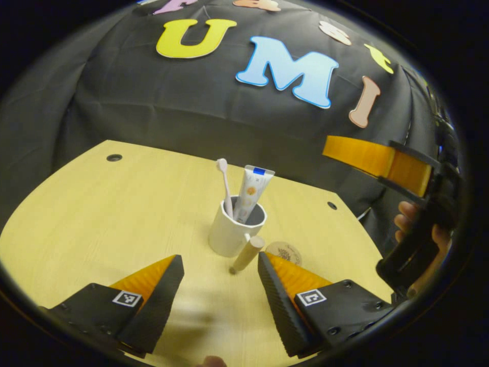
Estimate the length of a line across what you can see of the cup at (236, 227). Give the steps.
Real size ~ 7.8 cm
Edges: (214, 219), (255, 235)
Size in pixels = sqrt((255 - 214)**2 + (235 - 219)**2) = 44 px
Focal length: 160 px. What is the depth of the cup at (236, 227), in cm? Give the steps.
Depth = focal length * real size / size in pixels = 160 * 7.8 / 44 = 28.4 cm
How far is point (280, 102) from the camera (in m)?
0.525
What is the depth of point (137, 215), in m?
0.329
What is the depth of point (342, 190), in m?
0.770
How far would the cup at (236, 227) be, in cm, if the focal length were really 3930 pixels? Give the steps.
Depth = focal length * real size / size in pixels = 3930 * 7.8 / 44 = 696.7 cm
